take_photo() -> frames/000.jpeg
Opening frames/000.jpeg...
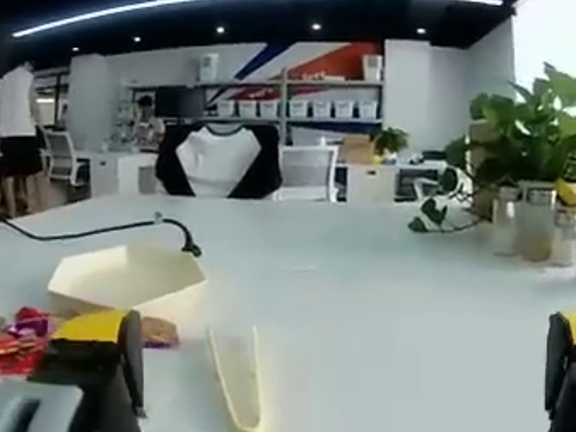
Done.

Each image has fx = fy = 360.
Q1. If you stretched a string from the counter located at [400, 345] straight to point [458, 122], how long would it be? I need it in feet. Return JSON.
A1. {"value_ft": 16.5}

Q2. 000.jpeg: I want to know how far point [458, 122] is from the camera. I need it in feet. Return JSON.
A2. {"value_ft": 14.9}

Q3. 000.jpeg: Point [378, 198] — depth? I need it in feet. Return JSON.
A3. {"value_ft": 9.1}

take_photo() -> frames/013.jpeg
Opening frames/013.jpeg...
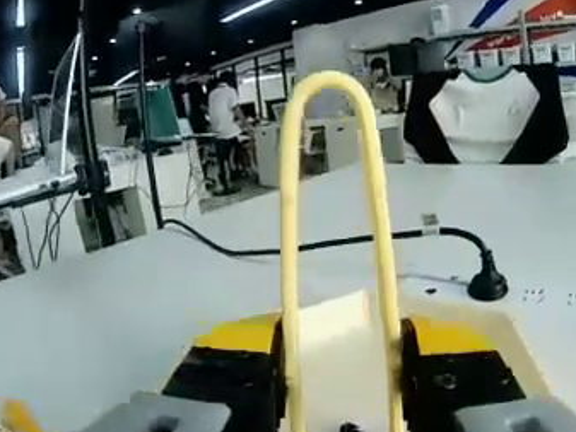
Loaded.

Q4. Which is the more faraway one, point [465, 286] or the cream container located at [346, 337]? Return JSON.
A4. {"value": "point [465, 286]"}

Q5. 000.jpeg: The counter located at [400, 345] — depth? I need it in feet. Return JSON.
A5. {"value_ft": 1.1}

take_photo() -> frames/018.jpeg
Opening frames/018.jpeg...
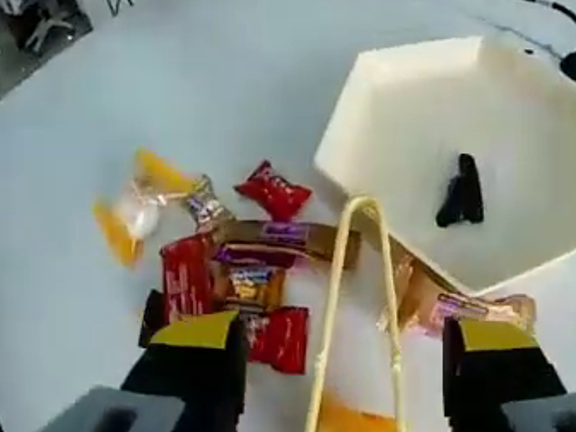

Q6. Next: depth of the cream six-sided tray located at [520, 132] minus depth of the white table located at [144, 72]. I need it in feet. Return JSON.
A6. {"value_ft": -0.4}

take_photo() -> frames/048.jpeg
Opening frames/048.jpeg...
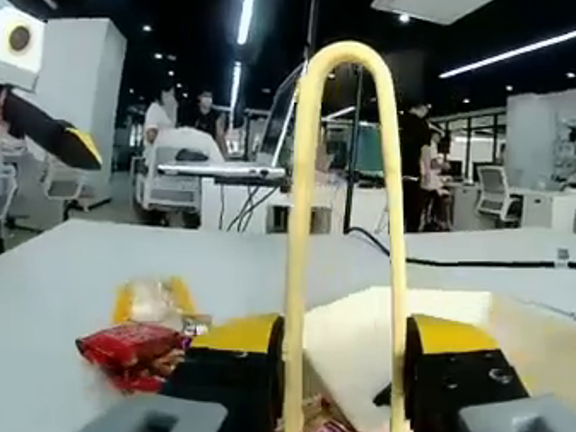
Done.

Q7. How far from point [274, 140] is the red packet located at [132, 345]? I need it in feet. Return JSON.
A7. {"value_ft": 2.2}

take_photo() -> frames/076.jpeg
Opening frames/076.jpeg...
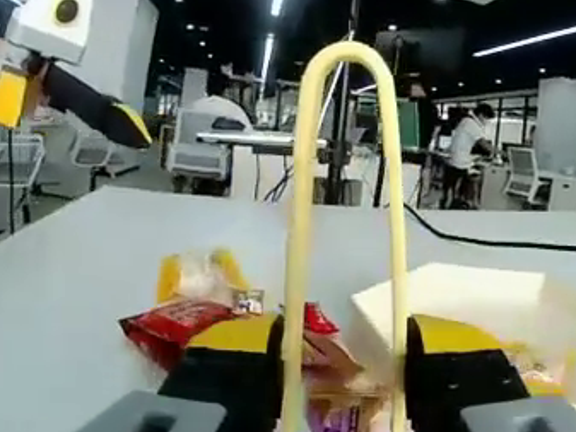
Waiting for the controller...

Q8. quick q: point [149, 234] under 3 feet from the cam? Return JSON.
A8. {"value": true}

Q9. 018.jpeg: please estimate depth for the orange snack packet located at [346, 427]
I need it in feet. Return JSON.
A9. {"value_ft": 0.5}

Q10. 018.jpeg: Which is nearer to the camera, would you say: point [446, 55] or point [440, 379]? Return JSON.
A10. {"value": "point [440, 379]"}

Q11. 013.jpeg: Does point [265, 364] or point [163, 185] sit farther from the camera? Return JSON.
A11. {"value": "point [163, 185]"}

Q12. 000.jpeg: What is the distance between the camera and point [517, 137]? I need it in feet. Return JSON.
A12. {"value_ft": 1.8}

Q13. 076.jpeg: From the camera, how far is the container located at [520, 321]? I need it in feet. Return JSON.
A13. {"value_ft": 0.8}

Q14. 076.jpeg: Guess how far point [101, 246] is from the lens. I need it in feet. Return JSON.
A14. {"value_ft": 1.1}

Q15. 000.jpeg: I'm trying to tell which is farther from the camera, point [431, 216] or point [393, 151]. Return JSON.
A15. {"value": "point [393, 151]"}

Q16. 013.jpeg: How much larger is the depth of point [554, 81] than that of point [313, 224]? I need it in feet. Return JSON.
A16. {"value_ft": 0.4}

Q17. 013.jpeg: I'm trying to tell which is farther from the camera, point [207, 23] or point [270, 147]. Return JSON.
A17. {"value": "point [270, 147]"}

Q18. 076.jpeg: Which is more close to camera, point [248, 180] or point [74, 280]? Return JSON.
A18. {"value": "point [74, 280]"}

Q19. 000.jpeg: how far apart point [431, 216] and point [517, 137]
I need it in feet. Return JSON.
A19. {"value_ft": 0.8}

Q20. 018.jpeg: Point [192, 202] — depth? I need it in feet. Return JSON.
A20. {"value_ft": 0.8}

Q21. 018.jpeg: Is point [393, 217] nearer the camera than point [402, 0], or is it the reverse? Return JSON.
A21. {"value": "point [393, 217]"}

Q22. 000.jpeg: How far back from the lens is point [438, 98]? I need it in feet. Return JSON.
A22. {"value_ft": 15.0}

